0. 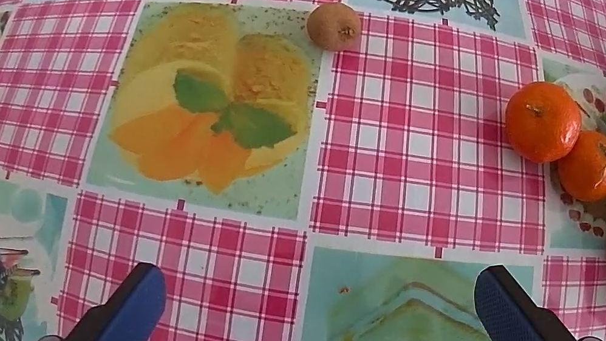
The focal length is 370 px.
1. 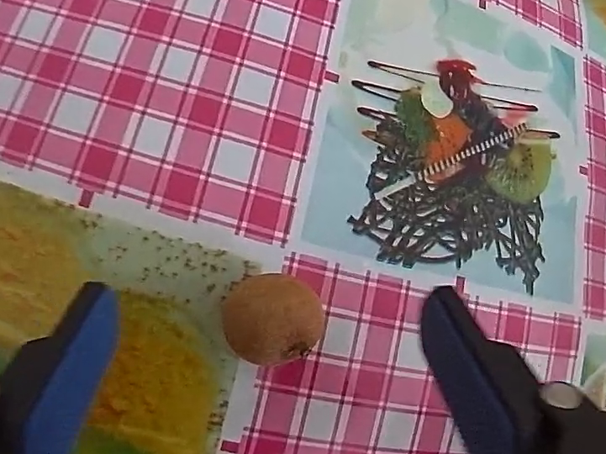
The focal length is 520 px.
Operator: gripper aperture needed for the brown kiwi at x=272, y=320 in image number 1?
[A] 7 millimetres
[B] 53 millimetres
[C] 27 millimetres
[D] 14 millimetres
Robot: C
